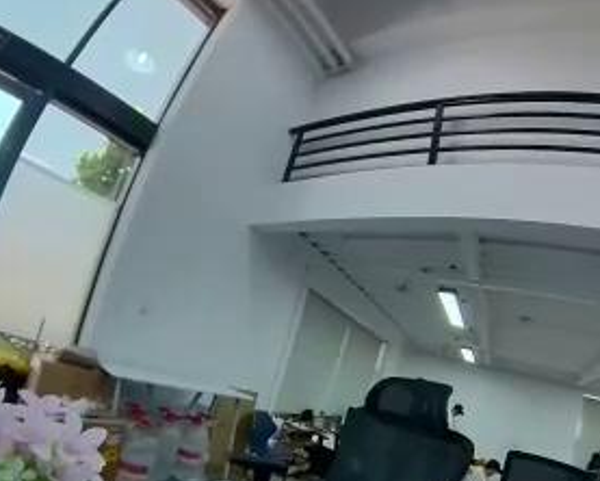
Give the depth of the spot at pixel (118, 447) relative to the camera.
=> 141 centimeters
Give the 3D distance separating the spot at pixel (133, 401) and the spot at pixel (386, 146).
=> 307 centimeters
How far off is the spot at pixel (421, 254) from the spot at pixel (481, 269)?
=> 63 centimeters
